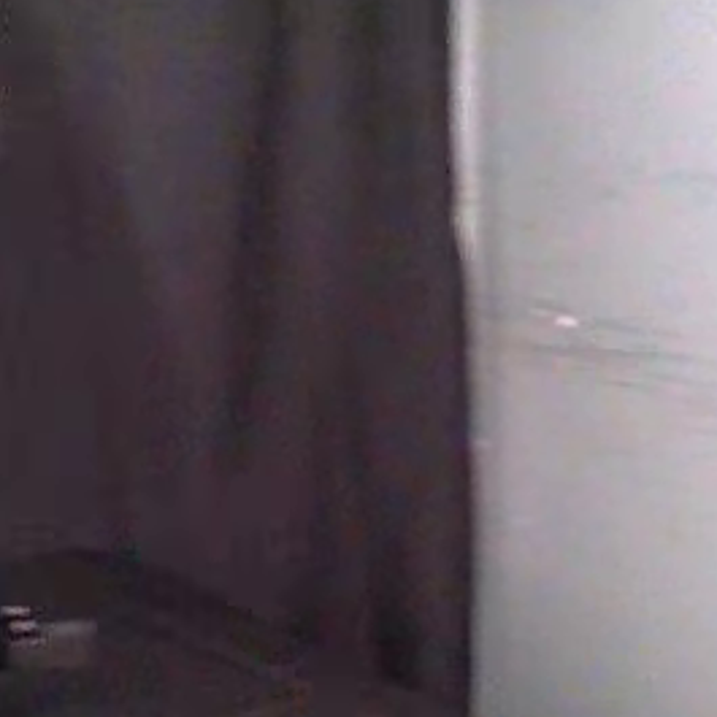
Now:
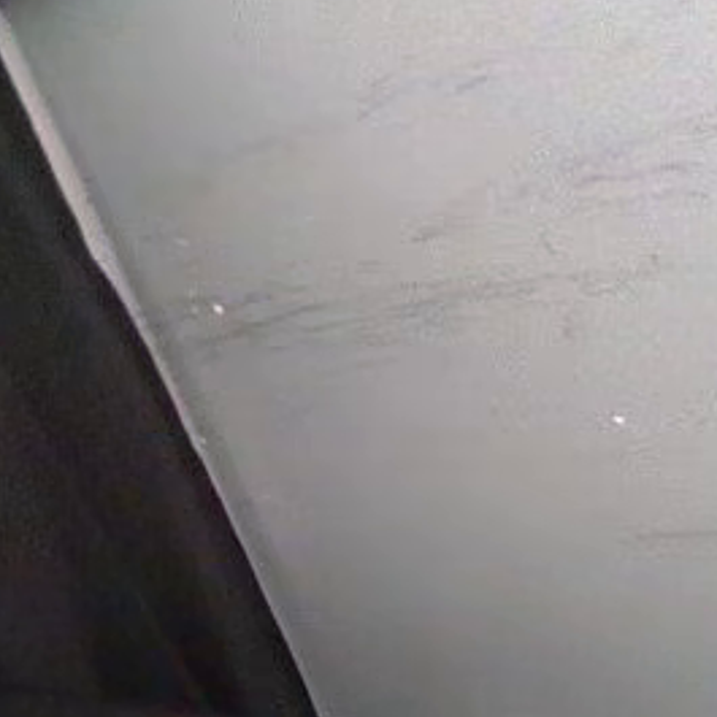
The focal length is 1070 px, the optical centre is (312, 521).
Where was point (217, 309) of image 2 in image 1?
[567, 321]
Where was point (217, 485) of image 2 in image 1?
[475, 489]
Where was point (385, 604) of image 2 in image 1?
[602, 670]
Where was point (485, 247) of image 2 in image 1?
out of view
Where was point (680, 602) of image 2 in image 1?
out of view
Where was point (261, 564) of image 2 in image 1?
[482, 580]
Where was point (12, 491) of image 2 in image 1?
[286, 417]
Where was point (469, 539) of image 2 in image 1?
out of view
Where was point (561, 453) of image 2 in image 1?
out of view
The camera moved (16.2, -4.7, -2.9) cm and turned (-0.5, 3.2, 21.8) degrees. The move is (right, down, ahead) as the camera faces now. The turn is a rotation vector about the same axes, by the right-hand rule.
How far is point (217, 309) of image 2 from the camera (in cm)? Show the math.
In image 1: (567, 321)
Lens distortion: small
Corrected for the turn = (567, 321) rotated by (0.5, -3.2, -21.8) degrees = (413, 245)
Parallax in x = 413 - 217 = 196 px
Pixels from centre = 413 - 312 = 101 px
Depth = (focal length · move right - pixels from centre · move ahead) / parallax = (1070 · 16.2 - 101 · (-2.9)) / 196 = (17334 - (-292.9)) / 196 = 17626.9 / 196 = 89.9 cm
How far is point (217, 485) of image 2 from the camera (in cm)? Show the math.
In image 1: (475, 489)
Lens distortion: small
Corrected for the turn = (475, 489) rotated by (0.5, -3.2, -21.8) degrees = (391, 433)
Parallax in x = 391 - 217 = 174 px
Pixels from centre = 391 - 312 = 79 px
Depth = (focal length · move right - pixels from centre · move ahead) / parallax = (1070 · 16.2 - 79 · (-2.9)) / 174 = (17334 - (-229.1)) / 174 = 17563.1 / 174 = 100.9 cm
